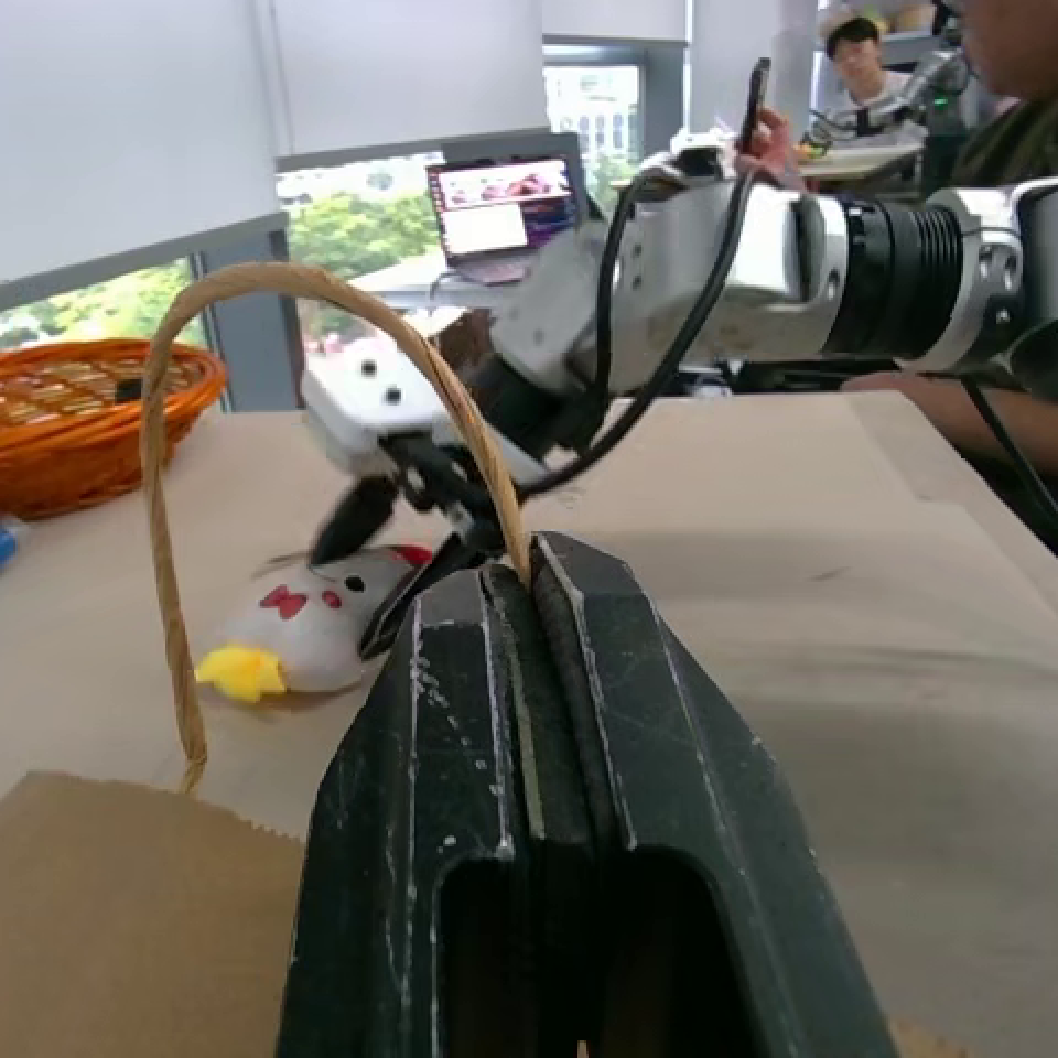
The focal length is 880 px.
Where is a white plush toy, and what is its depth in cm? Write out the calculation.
Location: (292, 640)
Endpoints: (304, 565), (329, 691)
Size in the image = √((329 − 304)² + (691 − 565)²) = 128 px
True size ≈ 5.5 cm
Depth = focal length × true size ÷ size in the image = 880 × 5.5 ÷ 128 = 37.8 cm
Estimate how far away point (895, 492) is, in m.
0.497
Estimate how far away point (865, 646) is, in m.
0.363
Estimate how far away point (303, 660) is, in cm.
35.0
